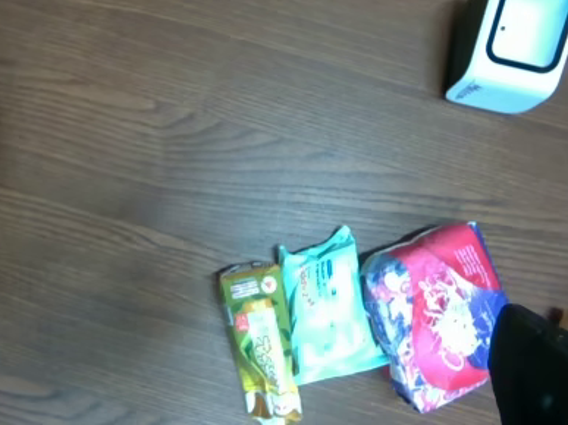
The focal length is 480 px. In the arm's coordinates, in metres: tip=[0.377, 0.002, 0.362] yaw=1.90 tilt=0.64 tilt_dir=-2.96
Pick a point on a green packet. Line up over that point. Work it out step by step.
Green packet: at (251, 280)
Where the gripper would land: (189, 263)
Error right in the image ≈ 0.054 m
Error up in the image ≈ -0.012 m
Image right, in the arm's axes = (cos(yaw), sin(yaw)) = (cos(1.90), sin(1.90)) = (-0.323, 0.946)
Image up, in the arm's axes = (-sin(yaw), cos(yaw)) = (-0.946, -0.323)
Move = error right × image right + error up × image up = 0.054 × (-0.323, 0.946) + (-0.012) × (-0.946, -0.323) = (-0.006, 0.055) m
Target = tip + move = (0.377, 0.002) + (-0.006, 0.055) = (0.371, 0.057) m
Length of the move = √((-0.006)² + 0.055²) = 0.055 m
Lined up before moving (within 0.02 m)? 0.055 ≥ 0.02, so no
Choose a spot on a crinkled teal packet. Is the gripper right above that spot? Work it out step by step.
Crinkled teal packet: at (336, 350)
Where the gripper would land: (189, 263)
Error right in the image ≈ 0.134 m
Error up in the image ≈ -0.076 m
Image right, in the arm's axes = (cos(yaw), sin(yaw)) = (cos(1.90), sin(1.90)) = (-0.323, 0.946)
Image up, in the arm's axes = (-sin(yaw), cos(yaw)) = (-0.946, -0.323)
Move = error right × image right + error up × image up = 0.134 × (-0.323, 0.946) + (-0.076) × (-0.946, -0.323) = (0.029, 0.151) m
Target = tip + move = (0.377, 0.002) + (0.029, 0.151) = (0.406, 0.153) m
Length of the move = √(0.029² + 0.151²) = 0.154 m
Lined up (within 0.02 m)? 0.154 ≥ 0.02, so no
